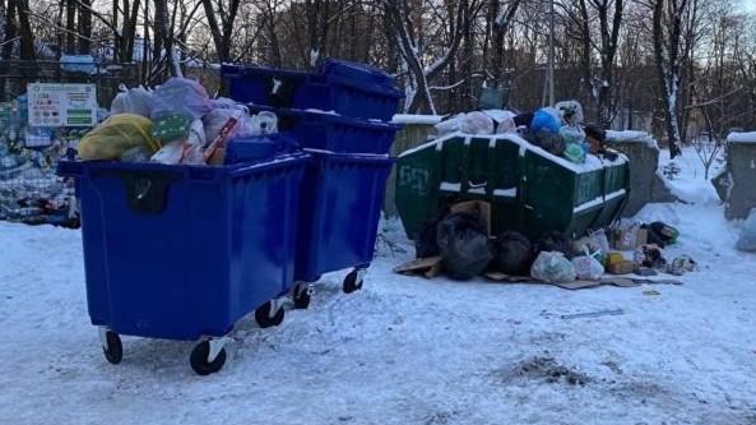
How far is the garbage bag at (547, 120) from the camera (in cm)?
807.8
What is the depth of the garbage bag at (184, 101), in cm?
408.6
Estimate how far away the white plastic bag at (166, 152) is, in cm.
383.0
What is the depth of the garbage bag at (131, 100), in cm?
414.8
